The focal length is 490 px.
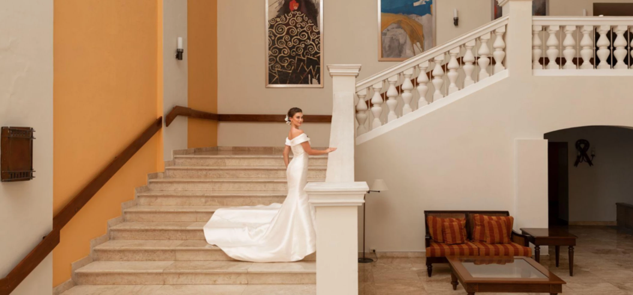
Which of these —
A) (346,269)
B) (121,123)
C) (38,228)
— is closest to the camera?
(346,269)

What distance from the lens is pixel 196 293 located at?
439 cm

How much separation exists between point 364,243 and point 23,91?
4.68 meters

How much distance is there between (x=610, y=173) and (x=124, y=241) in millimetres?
9644

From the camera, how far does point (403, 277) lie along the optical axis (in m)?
6.04

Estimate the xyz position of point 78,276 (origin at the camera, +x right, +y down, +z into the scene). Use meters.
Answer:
(-2.25, 1.22, 4.68)

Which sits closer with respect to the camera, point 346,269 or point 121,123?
point 346,269

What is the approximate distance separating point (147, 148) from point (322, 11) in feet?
14.8

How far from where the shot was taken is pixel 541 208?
22.8ft

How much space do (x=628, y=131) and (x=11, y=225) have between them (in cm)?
1111

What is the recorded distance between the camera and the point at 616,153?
33.9 ft

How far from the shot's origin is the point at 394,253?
7078 millimetres

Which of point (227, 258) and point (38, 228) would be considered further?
point (227, 258)

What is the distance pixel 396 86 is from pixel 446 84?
2.38 metres

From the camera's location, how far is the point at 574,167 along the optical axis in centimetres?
1045

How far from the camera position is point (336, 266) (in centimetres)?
305

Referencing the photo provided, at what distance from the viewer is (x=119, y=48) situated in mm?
5707

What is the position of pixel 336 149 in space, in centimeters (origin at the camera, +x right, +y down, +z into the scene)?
(20, 2, 486)

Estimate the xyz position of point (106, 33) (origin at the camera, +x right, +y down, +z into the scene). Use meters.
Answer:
(-2.30, -1.25, 5.41)

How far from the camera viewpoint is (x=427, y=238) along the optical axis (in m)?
6.34

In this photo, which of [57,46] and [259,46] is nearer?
[57,46]

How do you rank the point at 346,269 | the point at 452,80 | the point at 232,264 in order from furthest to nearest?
the point at 452,80
the point at 232,264
the point at 346,269

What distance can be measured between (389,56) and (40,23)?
21.1ft
